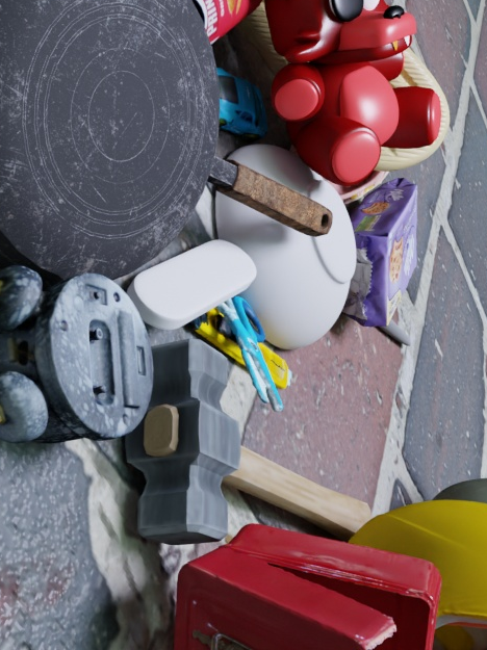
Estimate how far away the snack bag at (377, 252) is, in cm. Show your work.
Edge pixels: (388, 180), (377, 327)
Physical span across the view ≈ 14.7 cm
Apparent span = √((388 − 377)² + (327 − 180)²) = 147 px
Focal length ≈ 950 px
Distance from the camera = focal length × physical span / apparent span = 950 × 14.7 / 147 = 95.0 cm
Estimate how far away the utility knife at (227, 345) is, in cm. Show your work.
Edge pixels: (198, 318), (291, 382)
Physical span across the view ≈ 8.5 cm
Apparent span = √((291 − 198)² + (382 − 318)²) = 113 px
Distance from the camera = focal length × physical span / apparent span = 950 × 8.5 / 113 = 71.5 cm
